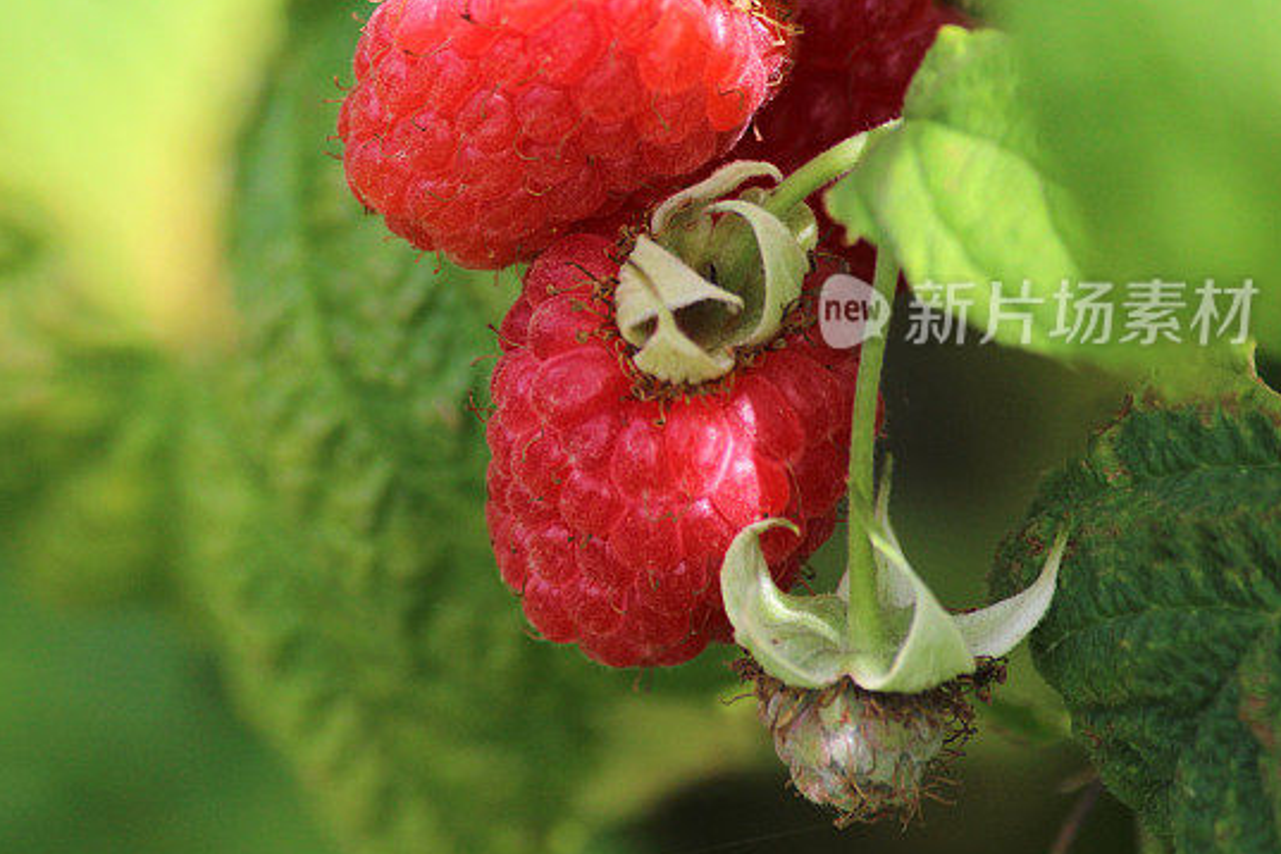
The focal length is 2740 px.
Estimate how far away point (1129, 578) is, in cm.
13.1
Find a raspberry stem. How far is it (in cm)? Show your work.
Location: (864, 466)
Endpoints: (859, 638), (879, 246)
Apparent size = √((879 − 859)² + (638 − 246)²) = 393 px
Physical size ≈ 1.7 cm
Distance = focal length × physical size / apparent size = 2740 × 1.7 / 393 = 11.9 cm
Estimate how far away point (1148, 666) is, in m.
0.129
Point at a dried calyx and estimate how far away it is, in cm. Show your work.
Location: (869, 669)
Endpoints: (745, 661), (1000, 676)
Apparent size = √((1000 − 745)² + (676 − 661)²) = 255 px
Physical size ≈ 1.1 cm
Distance = focal length × physical size / apparent size = 2740 × 1.1 / 255 = 11.8 cm
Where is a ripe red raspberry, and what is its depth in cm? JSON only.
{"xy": [542, 60], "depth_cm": 12.6}
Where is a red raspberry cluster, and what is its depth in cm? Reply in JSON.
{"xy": [585, 134], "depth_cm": 12.6}
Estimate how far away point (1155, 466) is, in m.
0.133
